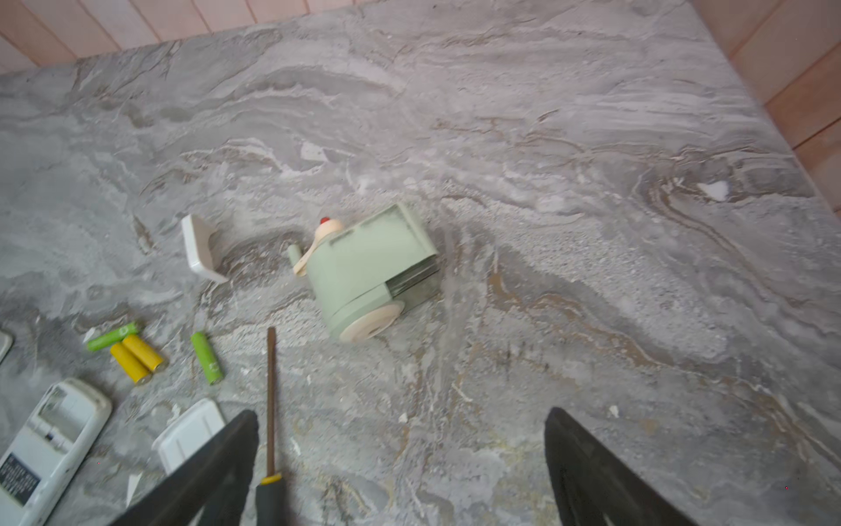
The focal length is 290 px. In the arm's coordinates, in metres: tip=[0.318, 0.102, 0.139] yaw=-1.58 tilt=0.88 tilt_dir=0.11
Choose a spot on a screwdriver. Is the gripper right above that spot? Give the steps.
Screwdriver: pixel (270, 400)
Where the gripper would land: (422, 406)
Error right in the image ~ -0.113 m
Error up in the image ~ 0.005 m
Image right, in the arm's axes = (cos(yaw), sin(yaw)) = (cos(-1.58), sin(-1.58)) = (-0.009, -1.000)
Image up, in the arm's axes = (-sin(yaw), cos(yaw)) = (1.000, -0.009)
Move = error right * image right + error up * image up = -0.113 * (-0.009, -1.000) + 0.005 * (1.000, -0.009) = (0.006, 0.113) m
Target = tip + move = (0.318, 0.102) + (0.006, 0.113) = (0.324, 0.215) m
Distance to move = sqrt(0.006**2 + 0.113**2) = 0.113 m
Lined up (within 0.02 m)? 0.113 >= 0.02, so no
